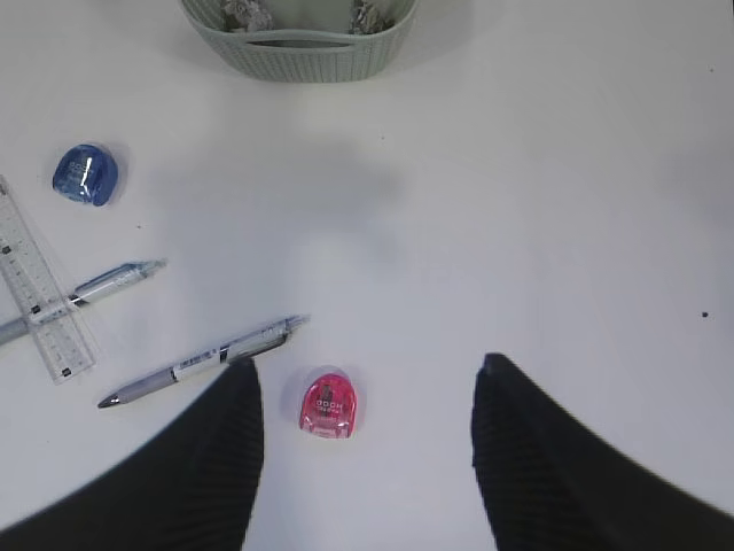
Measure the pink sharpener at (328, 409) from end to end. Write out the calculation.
Actual size ≈ 4.3 cm
Edge pixels: (325, 438), (334, 372)
Size in the image = √((334 - 325)² + (438 - 372)²) = 67 px
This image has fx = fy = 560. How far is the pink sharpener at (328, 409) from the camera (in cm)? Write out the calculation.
Depth = focal length · actual size / size in the image = 560 · 4.3 / 67 = 35.9 cm
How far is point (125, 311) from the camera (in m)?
0.401
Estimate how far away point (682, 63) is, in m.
0.433
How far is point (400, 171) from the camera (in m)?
0.418
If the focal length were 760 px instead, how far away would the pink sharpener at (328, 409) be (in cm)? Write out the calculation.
Depth = focal length · actual size / size in the image = 760 · 4.3 / 67 = 48.8 cm
